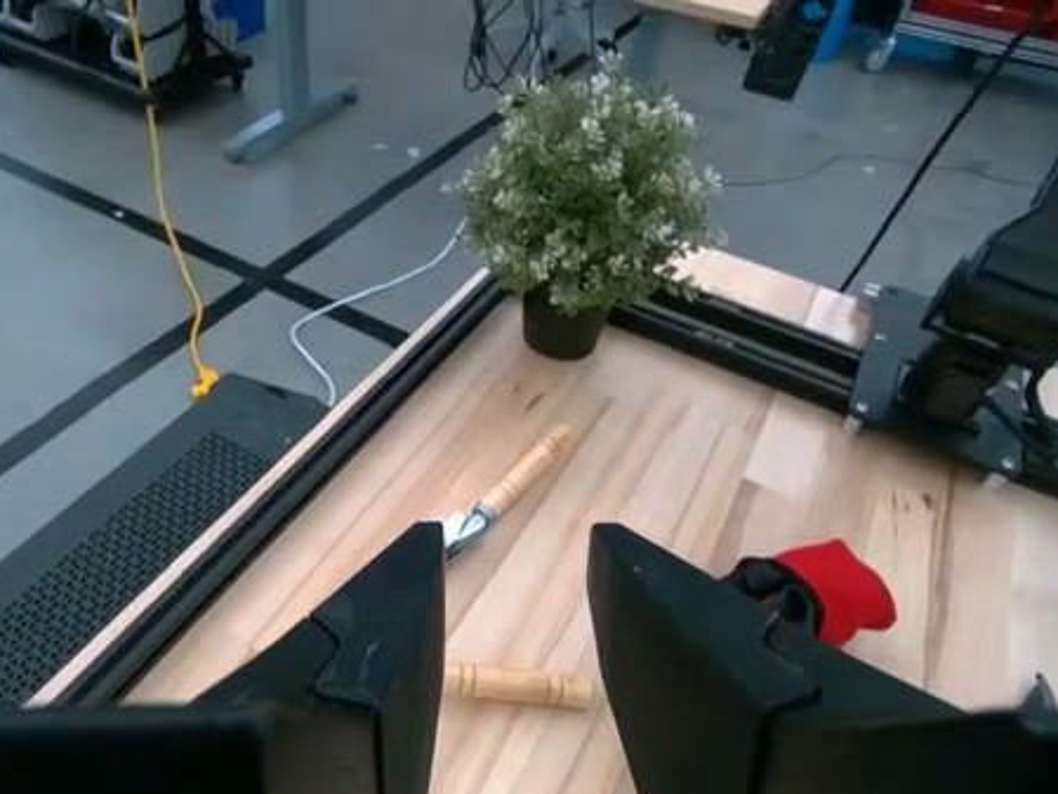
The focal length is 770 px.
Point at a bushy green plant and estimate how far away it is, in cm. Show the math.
Position in the image: (583, 192)
Endpoints: (562, 77), (616, 304)
Span in pixels = sqrt((616 - 562)^2 + (304 - 77)^2) = 233 px
Real span: about 16.6 cm
Distance from the camera = focal length * real span / span in pixels = 770 * 16.6 / 233 = 54.9 cm
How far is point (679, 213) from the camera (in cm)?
52.3
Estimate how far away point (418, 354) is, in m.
0.613
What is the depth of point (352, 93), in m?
3.025
